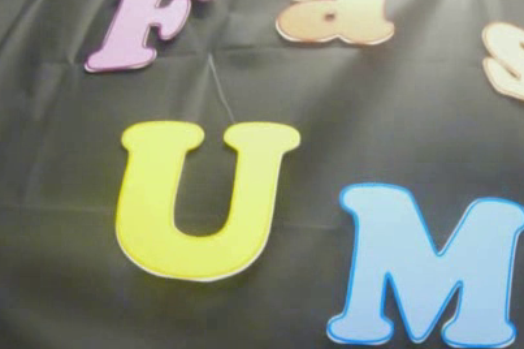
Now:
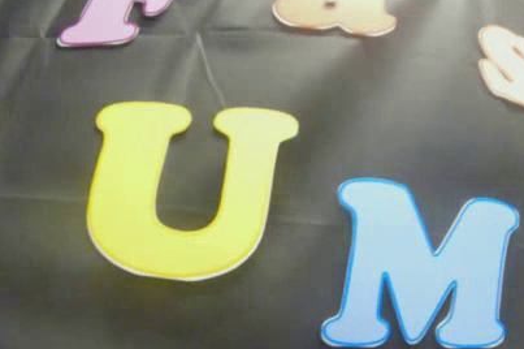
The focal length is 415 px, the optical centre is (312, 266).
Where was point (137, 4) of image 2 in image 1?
[153, 28]
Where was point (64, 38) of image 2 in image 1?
[90, 63]
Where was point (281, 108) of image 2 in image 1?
[285, 121]
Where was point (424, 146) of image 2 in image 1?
[427, 149]
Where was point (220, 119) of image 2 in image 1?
[229, 133]
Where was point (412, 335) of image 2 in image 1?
[417, 334]
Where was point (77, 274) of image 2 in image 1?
[106, 275]
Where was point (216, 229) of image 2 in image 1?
[226, 235]
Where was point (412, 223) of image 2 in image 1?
[415, 225]
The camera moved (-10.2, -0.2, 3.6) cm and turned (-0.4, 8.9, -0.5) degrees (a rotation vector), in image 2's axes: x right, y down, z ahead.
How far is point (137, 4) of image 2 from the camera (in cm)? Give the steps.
Same point in image 1: (153, 28)
Lens distortion: too large to triangulate
Depth ≈ 65.4 cm
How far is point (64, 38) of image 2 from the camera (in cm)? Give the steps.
Same point in image 1: (90, 63)
Lens distortion: too large to triangulate
Depth ≈ 61.8 cm
